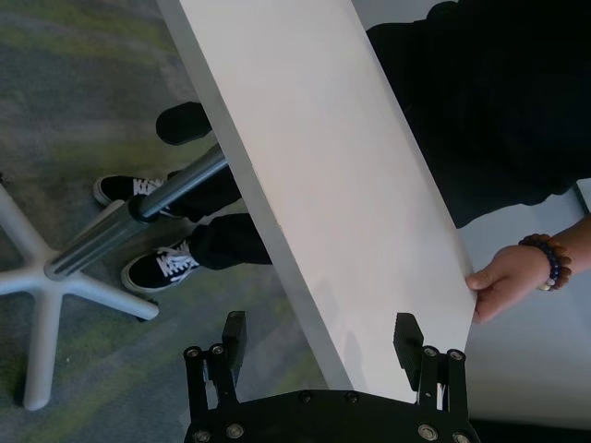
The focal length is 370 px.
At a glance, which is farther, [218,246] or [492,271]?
[218,246]

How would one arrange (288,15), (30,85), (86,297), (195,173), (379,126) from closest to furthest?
(288,15) < (379,126) < (195,173) < (86,297) < (30,85)

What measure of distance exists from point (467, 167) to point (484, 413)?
132.8 centimetres

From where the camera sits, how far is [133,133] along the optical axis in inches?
43.59

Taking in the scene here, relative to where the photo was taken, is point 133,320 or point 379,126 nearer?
point 379,126

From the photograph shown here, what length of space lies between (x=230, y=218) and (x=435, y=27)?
607 millimetres

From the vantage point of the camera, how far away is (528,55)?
0.47m

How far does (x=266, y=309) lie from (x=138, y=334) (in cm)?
48.0

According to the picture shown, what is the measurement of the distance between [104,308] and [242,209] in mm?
632

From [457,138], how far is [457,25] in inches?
6.44

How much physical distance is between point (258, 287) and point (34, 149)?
0.77 m

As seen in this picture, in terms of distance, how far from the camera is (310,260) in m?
0.21

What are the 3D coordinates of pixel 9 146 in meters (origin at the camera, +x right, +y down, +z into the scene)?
(-0.654, -0.177, 0.825)

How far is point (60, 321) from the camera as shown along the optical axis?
2.581 feet

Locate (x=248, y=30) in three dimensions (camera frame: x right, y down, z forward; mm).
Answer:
(-33, -135, 253)

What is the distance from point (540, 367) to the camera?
1303 mm

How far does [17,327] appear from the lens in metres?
0.73

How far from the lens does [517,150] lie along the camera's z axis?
0.50m

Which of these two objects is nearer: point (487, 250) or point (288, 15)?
point (288, 15)

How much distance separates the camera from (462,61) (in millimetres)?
516

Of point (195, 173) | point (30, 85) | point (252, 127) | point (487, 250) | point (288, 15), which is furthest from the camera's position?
point (487, 250)

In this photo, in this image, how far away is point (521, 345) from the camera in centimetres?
131.7

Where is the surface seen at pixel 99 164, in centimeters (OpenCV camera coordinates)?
(-53.2, -16.0, 98.1)
